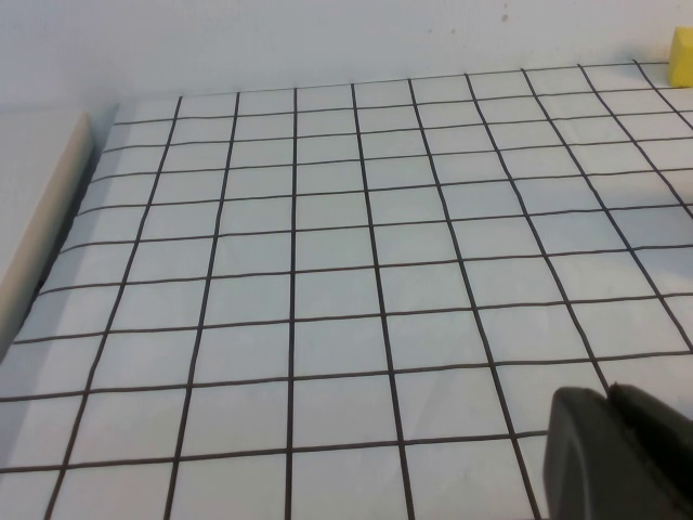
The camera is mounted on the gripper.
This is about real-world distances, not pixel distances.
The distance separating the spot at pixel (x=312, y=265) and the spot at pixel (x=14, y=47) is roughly 348 millimetres.
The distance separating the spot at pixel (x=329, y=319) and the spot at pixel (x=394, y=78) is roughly 307 millimetres.
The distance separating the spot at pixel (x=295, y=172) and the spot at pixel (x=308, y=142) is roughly 44 millimetres.
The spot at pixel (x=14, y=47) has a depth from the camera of 552 millimetres.
